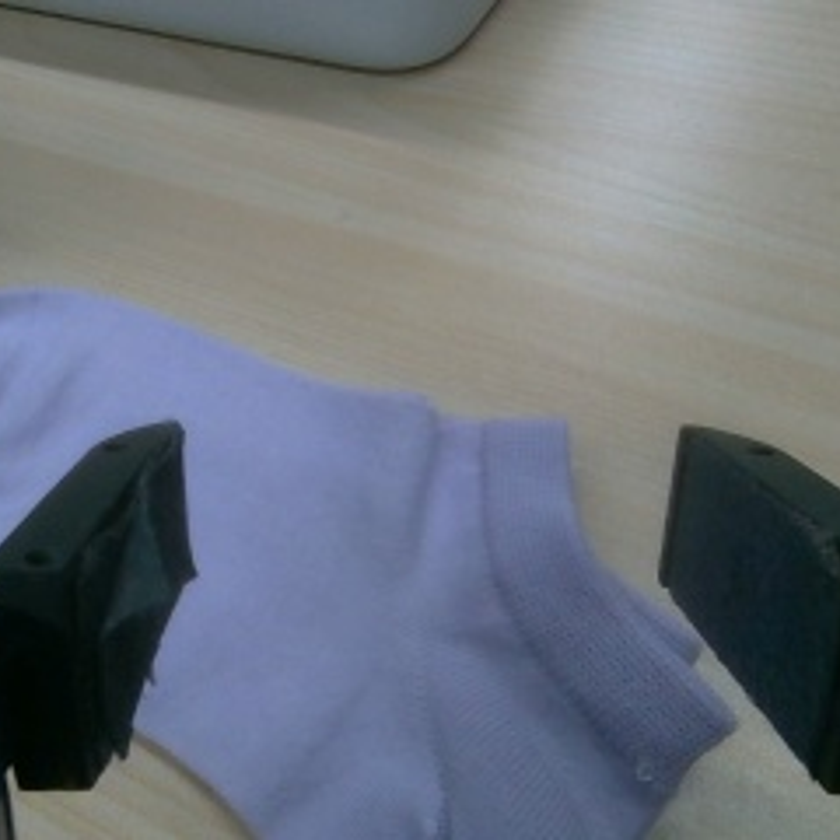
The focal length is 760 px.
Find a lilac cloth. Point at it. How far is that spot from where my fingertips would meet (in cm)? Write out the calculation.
Where the fingertips would meet: at (415, 464), depth ≈ 11.2 cm
Lilac cloth: at (425, 684), depth ≈ 14.0 cm
Forward = object depth - fingertip depth = 14.0 - 11.2 = 2.8 cm
Right of the fingertips ≈ 0.4 cm
Down from the fingertips ≈ 4.2 cm
Distance = √(forward² + right² + down²) = √(2.8² + 0.4² + 4.2²) = 5.1 cm
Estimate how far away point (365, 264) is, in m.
0.21
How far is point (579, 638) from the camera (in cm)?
13.7
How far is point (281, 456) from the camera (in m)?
0.17
